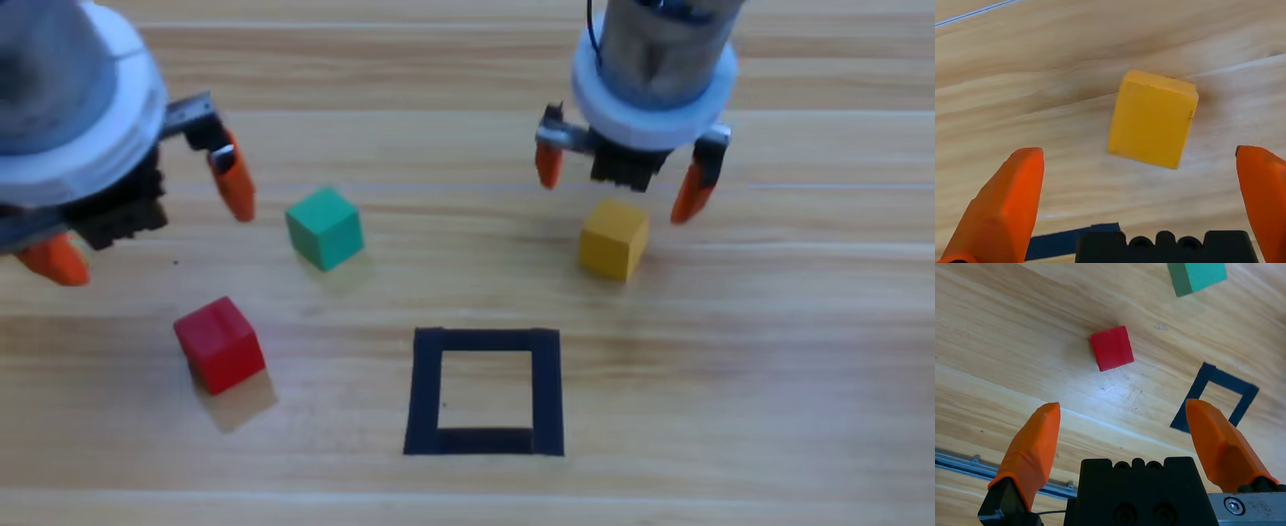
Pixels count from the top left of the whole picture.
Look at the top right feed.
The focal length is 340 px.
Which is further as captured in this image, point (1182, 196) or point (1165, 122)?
point (1182, 196)

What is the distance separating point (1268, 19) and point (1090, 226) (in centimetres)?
17.2

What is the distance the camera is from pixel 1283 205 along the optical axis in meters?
0.102

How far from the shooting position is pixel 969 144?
230mm

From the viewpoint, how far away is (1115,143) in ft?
0.563

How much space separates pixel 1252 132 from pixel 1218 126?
0.068 feet

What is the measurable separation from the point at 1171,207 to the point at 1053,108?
0.101 metres

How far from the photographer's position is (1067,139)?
0.713 feet

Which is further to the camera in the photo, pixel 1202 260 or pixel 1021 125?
pixel 1021 125

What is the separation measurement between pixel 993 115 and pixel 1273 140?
176mm

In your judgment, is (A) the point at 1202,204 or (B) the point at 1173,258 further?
(A) the point at 1202,204

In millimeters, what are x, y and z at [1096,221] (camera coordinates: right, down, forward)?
(-9, 63, 233)

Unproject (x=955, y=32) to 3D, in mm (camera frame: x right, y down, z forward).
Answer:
(-93, -60, 207)

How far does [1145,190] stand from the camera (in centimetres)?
22.0

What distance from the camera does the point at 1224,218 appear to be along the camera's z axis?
217mm

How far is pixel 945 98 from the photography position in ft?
0.728

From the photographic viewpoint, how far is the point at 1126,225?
23.0 cm
